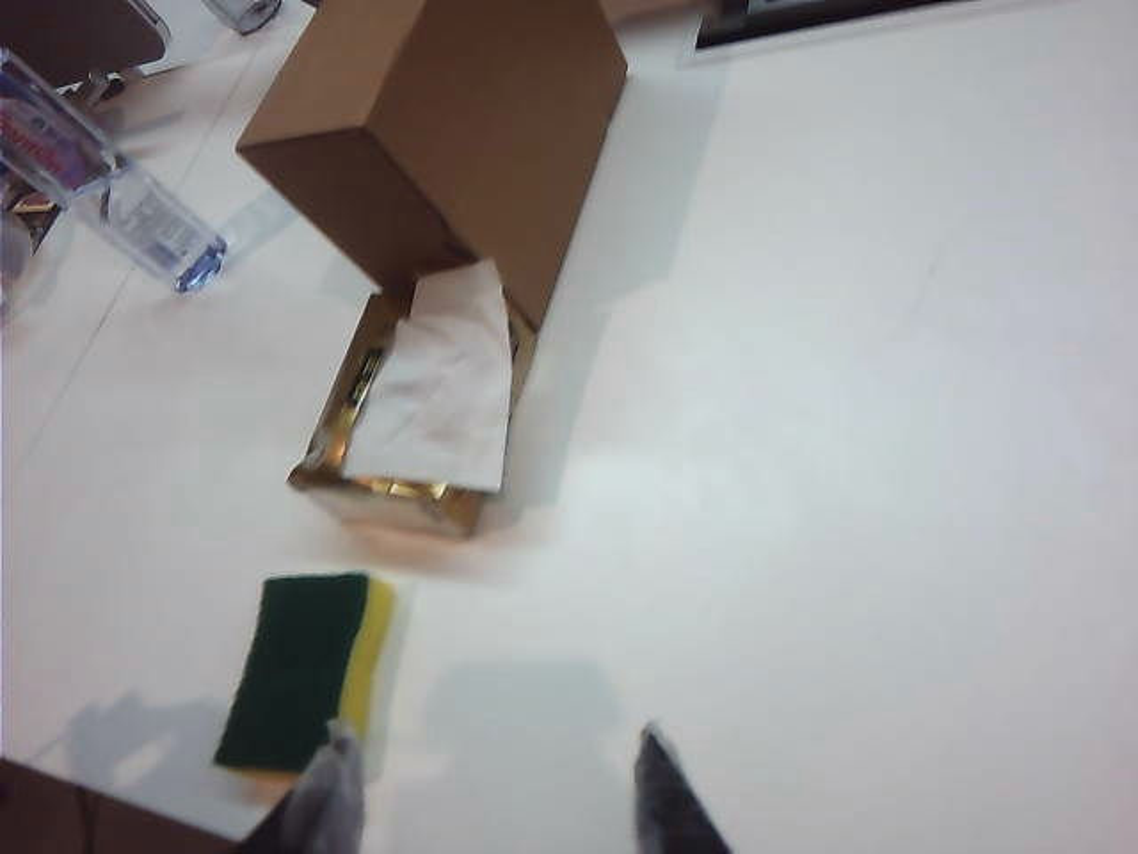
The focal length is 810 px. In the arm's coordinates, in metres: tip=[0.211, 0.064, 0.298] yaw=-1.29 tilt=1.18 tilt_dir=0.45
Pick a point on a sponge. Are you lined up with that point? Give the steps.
Sponge: pixel (306, 668)
Where the gripper would land if lowered vertically: below the picture
Offset right in the picture ≈ -0.248 m
Offset up in the picture ≈ 0.105 m
Picture right, in the arm's axes = (cos(yaw), sin(yaw)) = (cos(-1.29), sin(-1.29)) = (0.277, -0.961)
Picture up, in the arm's axes = (-sin(yaw), cos(yaw)) = (0.961, 0.277)
Move = offset right * picture right + offset up * picture up = -0.248 * (0.277, -0.961) + 0.105 * (0.961, 0.277) = (0.032, 0.267) m
New position = tip + move = (0.211, 0.064) + (0.032, 0.267) = (0.243, 0.331) m
Length of the move = sqrt(0.032^2 + 0.267^2) = 0.269 m
Lined up (within 0.02 m)? 0.269 >= 0.02, so no
